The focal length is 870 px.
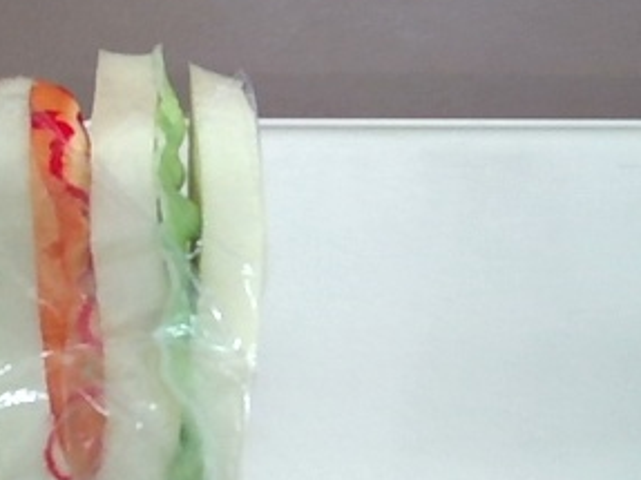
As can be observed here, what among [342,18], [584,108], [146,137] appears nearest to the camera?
[146,137]

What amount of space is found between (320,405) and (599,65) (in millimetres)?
206

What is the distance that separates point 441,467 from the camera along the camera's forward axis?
0.44 meters

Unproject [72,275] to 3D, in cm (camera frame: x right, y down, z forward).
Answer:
(-4.2, 0.6, 14.3)

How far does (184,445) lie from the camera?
0.13 metres

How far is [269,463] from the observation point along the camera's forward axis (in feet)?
1.40

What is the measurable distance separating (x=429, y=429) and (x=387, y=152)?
140 mm

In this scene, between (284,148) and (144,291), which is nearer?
(144,291)

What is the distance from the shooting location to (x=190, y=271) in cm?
15.3

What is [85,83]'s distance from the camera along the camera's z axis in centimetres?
37.9

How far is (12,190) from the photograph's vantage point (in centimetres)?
15.3

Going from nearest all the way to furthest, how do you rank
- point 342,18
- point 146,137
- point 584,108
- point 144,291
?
1. point 144,291
2. point 146,137
3. point 342,18
4. point 584,108

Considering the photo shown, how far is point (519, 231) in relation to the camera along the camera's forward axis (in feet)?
1.40

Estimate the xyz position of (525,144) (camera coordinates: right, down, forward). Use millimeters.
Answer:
(94, -44, 421)

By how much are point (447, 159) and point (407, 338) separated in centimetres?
8.7

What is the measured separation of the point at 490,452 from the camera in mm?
447

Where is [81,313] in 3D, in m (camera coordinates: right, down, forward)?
(-0.040, 0.012, 0.139)

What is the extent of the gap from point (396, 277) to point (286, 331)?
5.8 centimetres

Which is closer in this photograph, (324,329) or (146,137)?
(146,137)

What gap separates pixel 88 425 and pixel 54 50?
0.28 metres

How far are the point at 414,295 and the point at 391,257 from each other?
2.2cm

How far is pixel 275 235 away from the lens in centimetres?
40.5
